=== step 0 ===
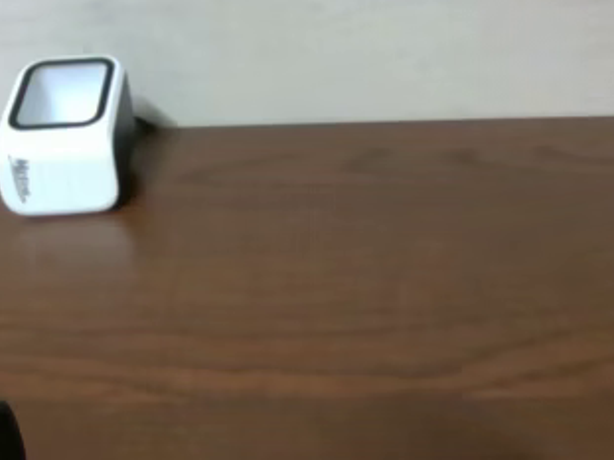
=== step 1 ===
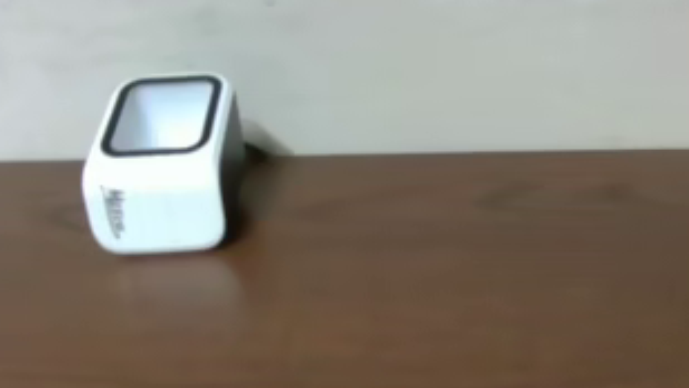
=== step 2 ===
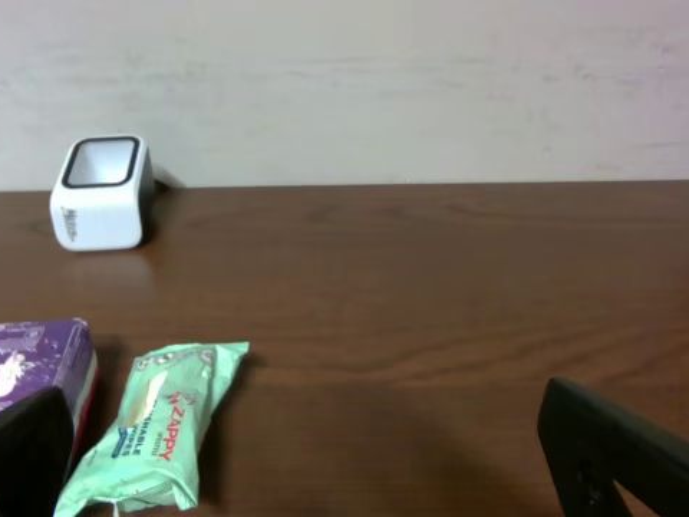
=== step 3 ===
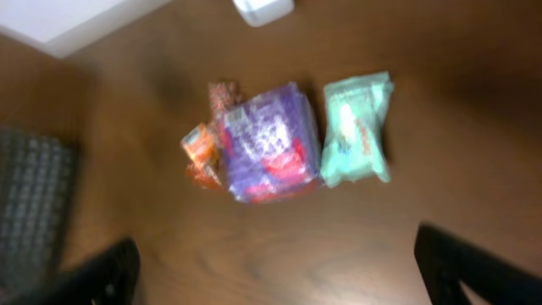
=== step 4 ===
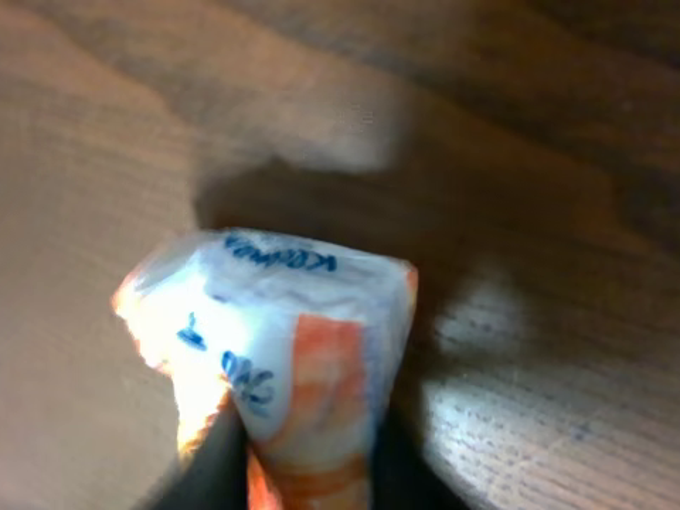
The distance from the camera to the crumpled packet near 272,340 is 3 inches.
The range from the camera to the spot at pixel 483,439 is 4 inches.
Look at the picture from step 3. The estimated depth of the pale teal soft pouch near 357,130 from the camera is 12 inches.
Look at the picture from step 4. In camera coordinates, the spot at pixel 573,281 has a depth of 3 inches.
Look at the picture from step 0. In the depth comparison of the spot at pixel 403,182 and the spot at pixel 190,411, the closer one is the spot at pixel 190,411.
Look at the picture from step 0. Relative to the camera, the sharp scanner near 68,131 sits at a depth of 18 inches.
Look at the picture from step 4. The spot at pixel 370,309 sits 3 inches from the camera.
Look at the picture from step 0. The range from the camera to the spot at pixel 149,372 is 14 inches.
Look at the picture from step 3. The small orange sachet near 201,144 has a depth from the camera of 17 inches.
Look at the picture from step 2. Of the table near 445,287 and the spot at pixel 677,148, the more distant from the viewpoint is the spot at pixel 677,148.
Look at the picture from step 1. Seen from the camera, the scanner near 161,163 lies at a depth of 19 inches.
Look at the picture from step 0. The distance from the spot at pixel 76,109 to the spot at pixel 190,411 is 11 inches.
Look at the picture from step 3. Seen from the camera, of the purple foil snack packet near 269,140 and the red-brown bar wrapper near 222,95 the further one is the red-brown bar wrapper.
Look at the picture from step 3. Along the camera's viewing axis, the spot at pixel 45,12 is 29 inches out.
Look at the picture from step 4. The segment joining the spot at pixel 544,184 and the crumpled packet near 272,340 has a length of 2 inches.
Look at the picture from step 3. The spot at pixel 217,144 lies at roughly 17 inches from the camera.
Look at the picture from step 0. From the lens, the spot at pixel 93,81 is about 20 inches away.
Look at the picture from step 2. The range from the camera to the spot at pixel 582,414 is 3 inches.
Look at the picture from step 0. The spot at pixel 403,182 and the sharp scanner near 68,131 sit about 10 inches from each other.
